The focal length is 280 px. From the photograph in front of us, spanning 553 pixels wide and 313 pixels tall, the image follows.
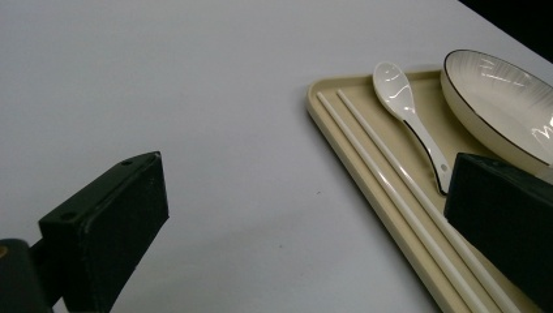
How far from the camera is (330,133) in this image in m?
0.21

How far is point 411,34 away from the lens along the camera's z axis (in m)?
0.41

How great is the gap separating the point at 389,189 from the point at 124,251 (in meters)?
0.17

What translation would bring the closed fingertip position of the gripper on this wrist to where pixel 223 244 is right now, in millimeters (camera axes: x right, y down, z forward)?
(-37, 39, 35)

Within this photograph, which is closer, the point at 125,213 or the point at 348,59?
the point at 125,213

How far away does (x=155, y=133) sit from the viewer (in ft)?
0.59

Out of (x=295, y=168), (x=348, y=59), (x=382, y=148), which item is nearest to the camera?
(x=295, y=168)

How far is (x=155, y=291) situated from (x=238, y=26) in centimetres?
25.6

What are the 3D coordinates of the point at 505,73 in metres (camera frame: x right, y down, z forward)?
(0.274, -0.099, 0.336)

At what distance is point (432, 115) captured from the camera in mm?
280

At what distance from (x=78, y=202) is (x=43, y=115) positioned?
147mm

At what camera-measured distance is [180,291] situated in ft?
0.43

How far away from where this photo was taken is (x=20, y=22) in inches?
8.26

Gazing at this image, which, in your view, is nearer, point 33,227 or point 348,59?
point 33,227

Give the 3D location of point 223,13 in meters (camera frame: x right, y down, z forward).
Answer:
(-0.057, -0.153, 0.301)

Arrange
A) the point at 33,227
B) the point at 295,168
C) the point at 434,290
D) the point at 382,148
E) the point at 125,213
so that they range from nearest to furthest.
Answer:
1. the point at 125,213
2. the point at 33,227
3. the point at 434,290
4. the point at 295,168
5. the point at 382,148

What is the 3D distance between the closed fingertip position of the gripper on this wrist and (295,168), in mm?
80

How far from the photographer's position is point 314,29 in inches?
13.20

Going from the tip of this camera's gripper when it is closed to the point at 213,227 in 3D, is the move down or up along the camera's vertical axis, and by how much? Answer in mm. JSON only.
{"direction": "down", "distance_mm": 31}

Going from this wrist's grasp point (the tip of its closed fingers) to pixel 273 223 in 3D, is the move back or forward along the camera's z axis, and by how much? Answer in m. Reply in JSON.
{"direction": "forward", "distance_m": 0.050}

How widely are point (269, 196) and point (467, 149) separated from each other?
20.3 cm

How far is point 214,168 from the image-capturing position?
0.578 feet

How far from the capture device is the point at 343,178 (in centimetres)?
20.0

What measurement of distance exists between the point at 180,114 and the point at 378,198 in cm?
14.4

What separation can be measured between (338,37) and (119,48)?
0.24 metres

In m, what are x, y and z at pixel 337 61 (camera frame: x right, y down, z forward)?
(0.064, -0.101, 0.301)

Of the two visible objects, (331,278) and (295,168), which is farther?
(295,168)
